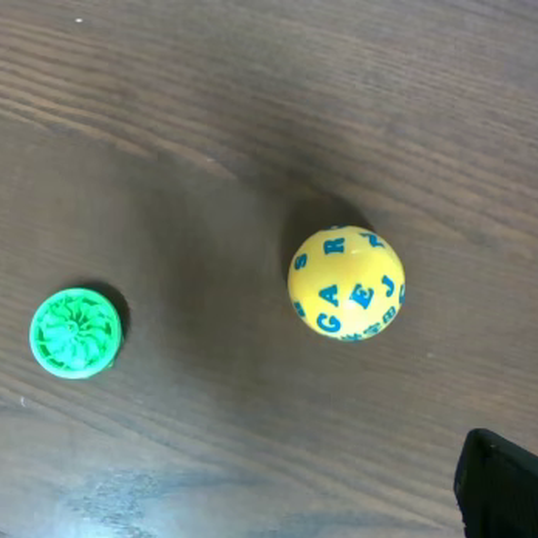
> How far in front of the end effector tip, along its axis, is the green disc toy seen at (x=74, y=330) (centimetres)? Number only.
17.3
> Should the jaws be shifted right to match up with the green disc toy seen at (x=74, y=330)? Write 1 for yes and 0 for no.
0
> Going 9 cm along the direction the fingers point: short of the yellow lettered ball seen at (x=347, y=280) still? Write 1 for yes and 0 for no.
1
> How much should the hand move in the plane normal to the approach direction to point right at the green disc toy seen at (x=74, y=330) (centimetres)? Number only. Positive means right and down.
(-7.7, 8.0)
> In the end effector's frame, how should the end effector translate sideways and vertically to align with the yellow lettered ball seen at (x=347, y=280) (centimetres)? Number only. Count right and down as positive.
(7.1, 4.4)
